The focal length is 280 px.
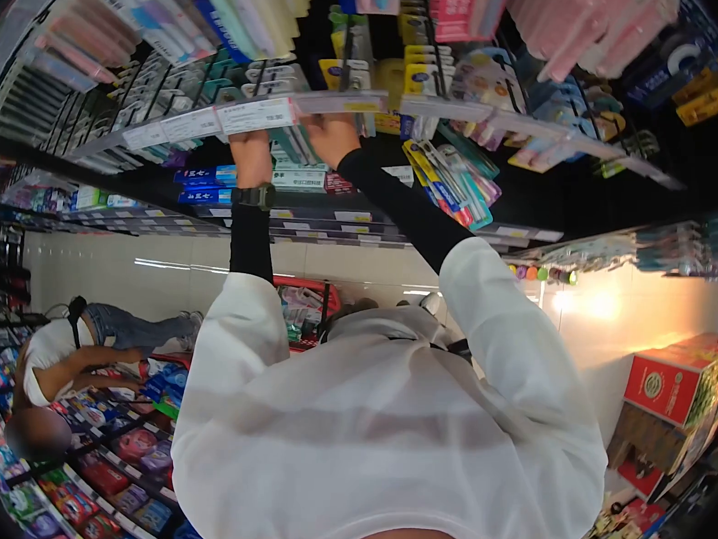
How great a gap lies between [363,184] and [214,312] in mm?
542

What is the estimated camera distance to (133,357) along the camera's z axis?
2.857ft

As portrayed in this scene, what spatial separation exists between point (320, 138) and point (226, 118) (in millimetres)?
127

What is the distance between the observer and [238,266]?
15.69 inches

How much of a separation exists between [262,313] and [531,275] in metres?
1.381

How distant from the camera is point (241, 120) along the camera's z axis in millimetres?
281

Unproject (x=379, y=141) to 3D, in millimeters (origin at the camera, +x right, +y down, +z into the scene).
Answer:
(57, -343, 700)

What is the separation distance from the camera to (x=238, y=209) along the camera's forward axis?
371 millimetres

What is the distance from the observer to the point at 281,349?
1.382 feet

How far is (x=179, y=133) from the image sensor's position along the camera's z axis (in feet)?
0.951

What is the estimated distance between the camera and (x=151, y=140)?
302mm

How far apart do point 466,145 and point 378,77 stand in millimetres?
357

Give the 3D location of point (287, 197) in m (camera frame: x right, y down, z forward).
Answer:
(-0.195, -0.196, 0.738)

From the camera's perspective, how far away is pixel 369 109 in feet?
0.936

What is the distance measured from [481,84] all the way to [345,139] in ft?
0.765

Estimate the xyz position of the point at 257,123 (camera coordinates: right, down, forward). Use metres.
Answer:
(-0.120, -0.172, 0.286)

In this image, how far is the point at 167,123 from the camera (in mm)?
281
